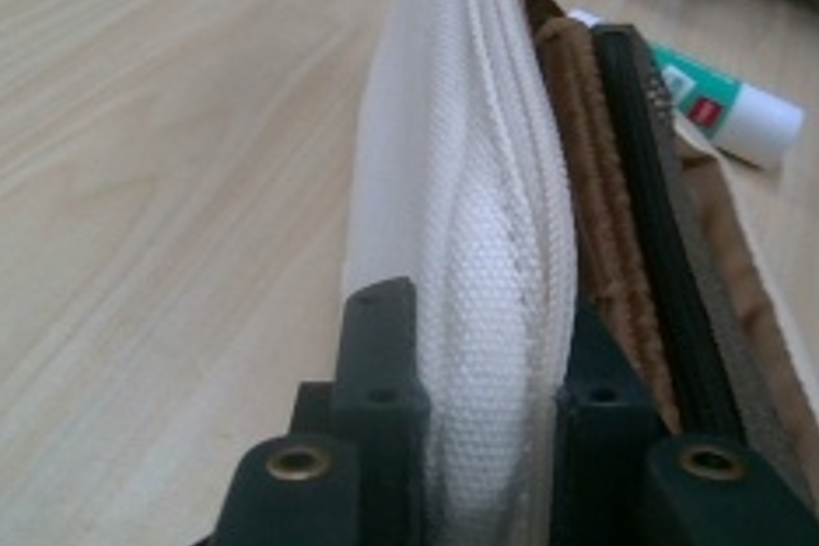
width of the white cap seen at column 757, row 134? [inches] 1.0in
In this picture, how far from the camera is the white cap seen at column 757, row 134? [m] 0.286m
